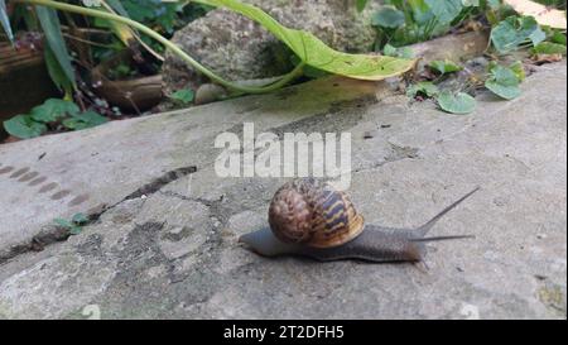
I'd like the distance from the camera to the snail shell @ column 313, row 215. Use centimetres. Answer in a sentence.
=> The snail shell @ column 313, row 215 has a depth from the camera of 27.7 centimetres.
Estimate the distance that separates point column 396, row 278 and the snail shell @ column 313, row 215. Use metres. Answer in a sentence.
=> The vector from point column 396, row 278 to the snail shell @ column 313, row 215 has a length of 0.034 metres.
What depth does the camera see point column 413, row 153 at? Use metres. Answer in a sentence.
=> The range from the camera to point column 413, row 153 is 0.331 metres.
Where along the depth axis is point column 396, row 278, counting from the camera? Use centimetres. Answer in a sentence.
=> Point column 396, row 278 is at a depth of 26.8 centimetres.
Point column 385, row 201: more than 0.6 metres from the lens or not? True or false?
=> False
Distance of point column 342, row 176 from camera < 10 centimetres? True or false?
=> False
